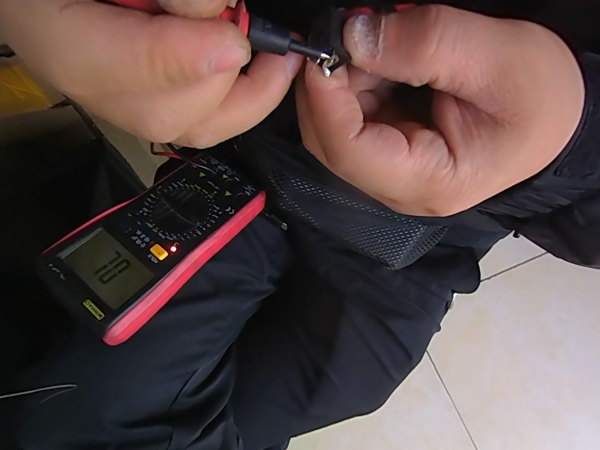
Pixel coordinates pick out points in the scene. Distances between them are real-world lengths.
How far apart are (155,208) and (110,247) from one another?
44mm

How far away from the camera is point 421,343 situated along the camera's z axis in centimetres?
31.4

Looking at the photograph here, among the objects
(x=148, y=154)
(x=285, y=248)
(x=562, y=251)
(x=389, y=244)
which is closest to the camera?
(x=562, y=251)

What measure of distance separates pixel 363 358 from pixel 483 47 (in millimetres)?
273

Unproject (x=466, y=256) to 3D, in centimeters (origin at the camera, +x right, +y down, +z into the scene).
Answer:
(16.1, 3.1, 31.7)

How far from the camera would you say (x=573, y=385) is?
77.3 centimetres

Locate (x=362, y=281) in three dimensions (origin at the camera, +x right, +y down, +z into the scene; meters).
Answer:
(0.059, 0.053, 0.309)

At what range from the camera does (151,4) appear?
8.5 centimetres

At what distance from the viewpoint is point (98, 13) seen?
0.256 feet

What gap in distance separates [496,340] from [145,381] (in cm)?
87.1

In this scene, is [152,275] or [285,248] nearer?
[152,275]

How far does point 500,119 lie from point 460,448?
86.2 cm

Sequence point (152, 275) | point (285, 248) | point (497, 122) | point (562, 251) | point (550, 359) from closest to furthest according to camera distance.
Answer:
point (497, 122)
point (562, 251)
point (152, 275)
point (285, 248)
point (550, 359)

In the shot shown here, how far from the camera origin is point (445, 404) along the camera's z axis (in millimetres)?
767

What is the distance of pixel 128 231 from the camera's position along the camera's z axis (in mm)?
253

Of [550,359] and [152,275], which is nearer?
[152,275]

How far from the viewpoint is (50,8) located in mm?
75

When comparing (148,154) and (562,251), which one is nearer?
(562,251)

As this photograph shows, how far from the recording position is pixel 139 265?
0.792 ft

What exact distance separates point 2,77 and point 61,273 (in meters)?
0.350

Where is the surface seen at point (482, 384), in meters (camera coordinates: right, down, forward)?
(0.442, 0.386, 0.789)

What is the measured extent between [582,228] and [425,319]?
0.181m

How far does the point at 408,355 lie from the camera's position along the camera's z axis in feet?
1.003
